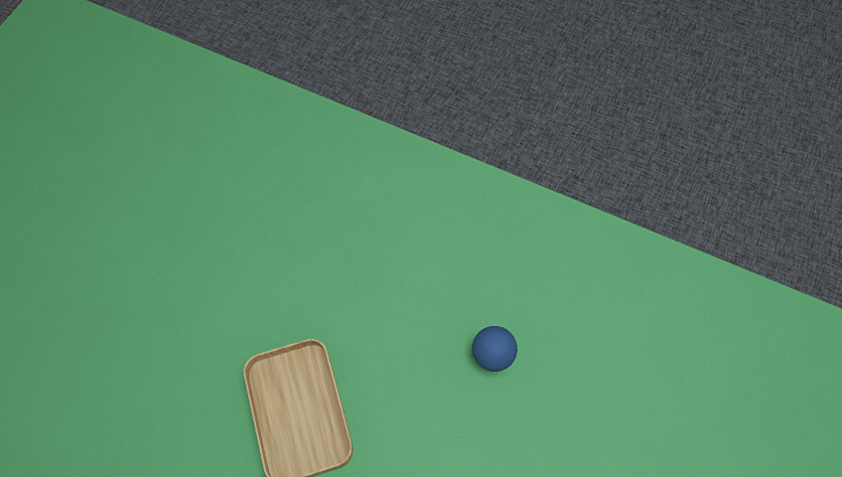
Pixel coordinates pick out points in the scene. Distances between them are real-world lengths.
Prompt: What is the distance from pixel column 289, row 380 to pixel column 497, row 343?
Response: 20.2 centimeters

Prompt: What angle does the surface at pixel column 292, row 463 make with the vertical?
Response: 90 deg

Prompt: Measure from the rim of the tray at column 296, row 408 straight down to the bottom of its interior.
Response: 1.5 centimeters

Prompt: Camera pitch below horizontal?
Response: 65 deg

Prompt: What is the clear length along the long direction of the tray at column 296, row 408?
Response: 11.9 centimeters

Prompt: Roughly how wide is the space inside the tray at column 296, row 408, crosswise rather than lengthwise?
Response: 7.7 centimeters

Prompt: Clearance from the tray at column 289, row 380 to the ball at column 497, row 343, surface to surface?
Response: 13.0 centimeters

